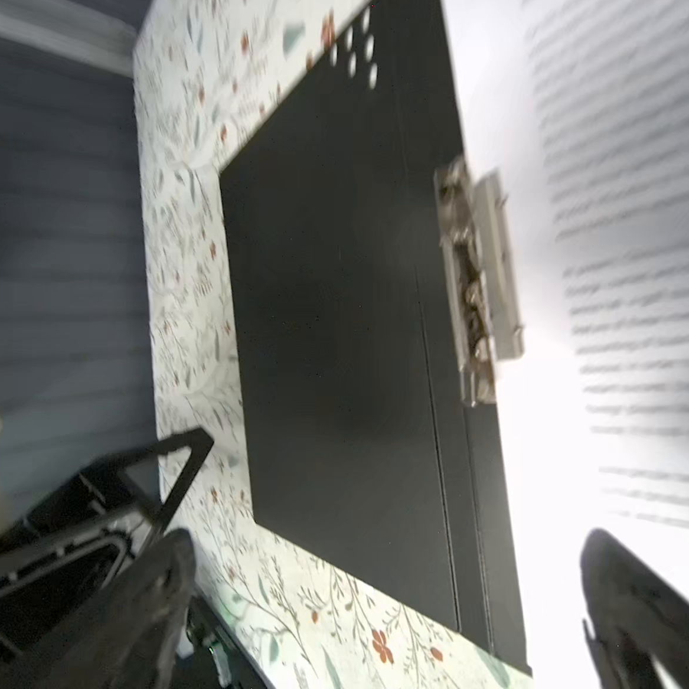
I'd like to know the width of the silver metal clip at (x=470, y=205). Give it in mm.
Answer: about 29 mm
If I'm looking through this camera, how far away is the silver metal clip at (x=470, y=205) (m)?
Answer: about 0.174 m
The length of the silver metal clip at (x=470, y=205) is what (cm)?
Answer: about 9.3 cm
